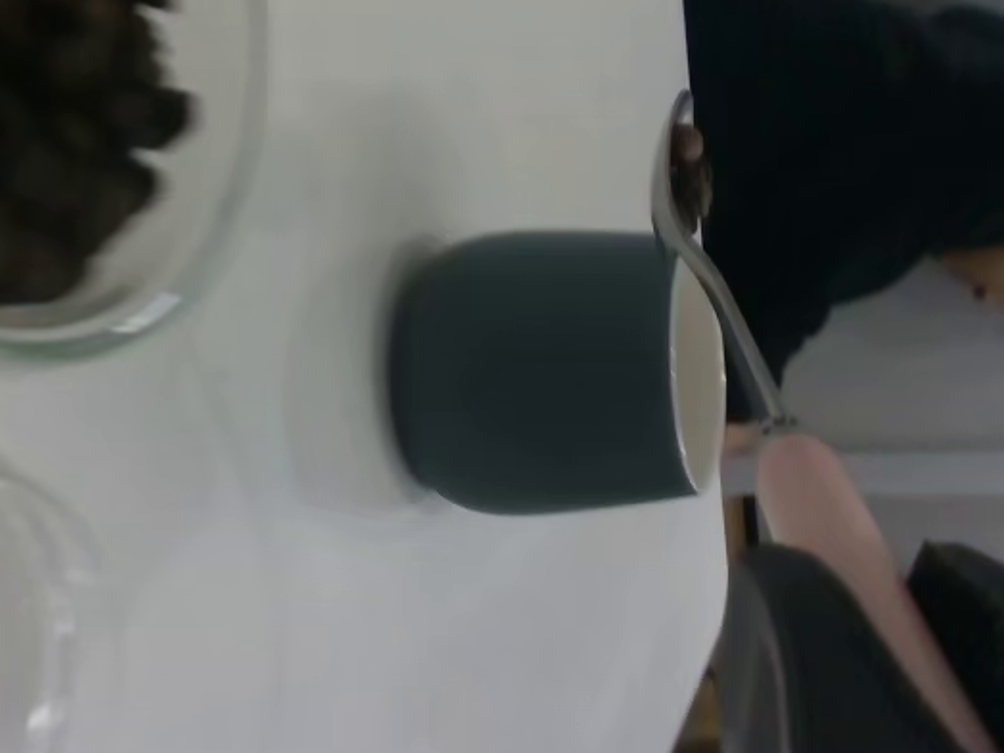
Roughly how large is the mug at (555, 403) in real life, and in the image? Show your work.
Real size ≈ 8.4 cm
Endpoints: (555, 232), (555, 510)
Size in the image = 510 − 232 = 278 px
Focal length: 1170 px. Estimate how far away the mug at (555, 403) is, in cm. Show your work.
Distance = focal length × real size / size in the image = 1170 × 8.4 / 278 = 35.4 cm
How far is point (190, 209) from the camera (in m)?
0.275
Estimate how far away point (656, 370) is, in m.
0.320
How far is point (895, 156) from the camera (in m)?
1.011
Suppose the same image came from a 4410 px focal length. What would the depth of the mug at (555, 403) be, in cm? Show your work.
Distance = focal length × real size / size in the image = 4410 × 8.4 / 278 = 133.3 cm
